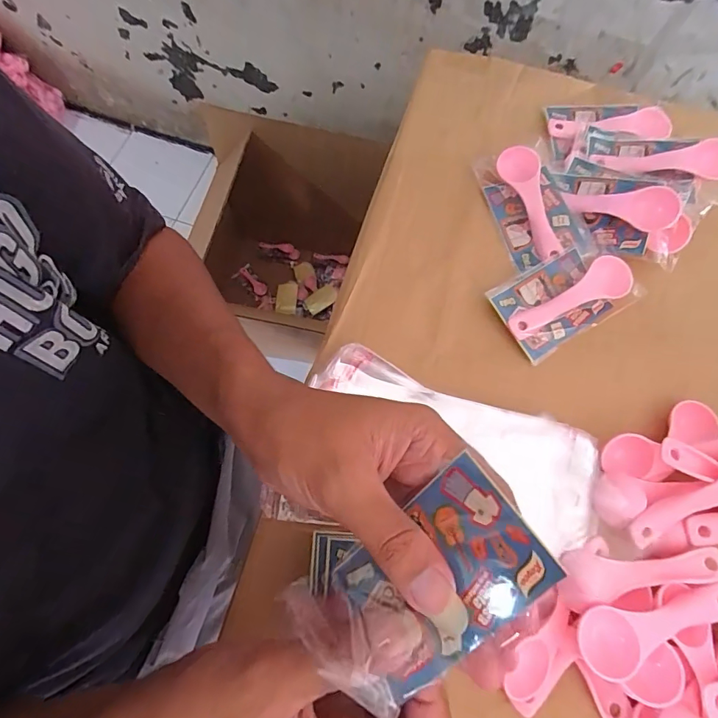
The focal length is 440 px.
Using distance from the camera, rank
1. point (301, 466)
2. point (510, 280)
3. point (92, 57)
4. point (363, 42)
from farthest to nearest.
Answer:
1. point (92, 57)
2. point (363, 42)
3. point (510, 280)
4. point (301, 466)

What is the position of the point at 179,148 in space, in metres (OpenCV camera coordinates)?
(-0.657, -0.770, 1.598)

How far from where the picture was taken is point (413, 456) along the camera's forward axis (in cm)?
20.2

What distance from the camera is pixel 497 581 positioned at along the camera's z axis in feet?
0.561

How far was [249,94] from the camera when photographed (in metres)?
1.285

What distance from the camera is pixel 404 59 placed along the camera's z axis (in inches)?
40.73

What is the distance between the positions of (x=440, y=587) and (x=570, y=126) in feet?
1.409

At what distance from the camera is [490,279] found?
0.359 metres

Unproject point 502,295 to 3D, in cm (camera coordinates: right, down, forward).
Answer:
(11.6, -5.2, 35.4)

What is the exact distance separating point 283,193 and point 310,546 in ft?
3.562

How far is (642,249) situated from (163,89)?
1551 millimetres

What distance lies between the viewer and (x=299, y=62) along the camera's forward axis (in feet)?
3.736

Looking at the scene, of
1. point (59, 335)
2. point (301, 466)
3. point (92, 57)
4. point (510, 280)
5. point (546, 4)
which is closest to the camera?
point (301, 466)

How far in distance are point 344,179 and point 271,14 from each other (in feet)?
1.484

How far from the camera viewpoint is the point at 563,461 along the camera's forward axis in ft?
0.983

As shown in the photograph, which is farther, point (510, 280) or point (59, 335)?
point (510, 280)

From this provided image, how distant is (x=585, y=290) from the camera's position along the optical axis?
1.154 ft

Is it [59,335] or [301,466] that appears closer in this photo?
[301,466]

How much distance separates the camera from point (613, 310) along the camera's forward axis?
35.6 cm

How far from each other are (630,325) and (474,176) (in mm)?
184

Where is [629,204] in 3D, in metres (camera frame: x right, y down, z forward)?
(0.220, -0.126, 0.356)

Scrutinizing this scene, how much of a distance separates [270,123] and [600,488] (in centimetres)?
101.3

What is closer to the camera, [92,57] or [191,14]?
[191,14]
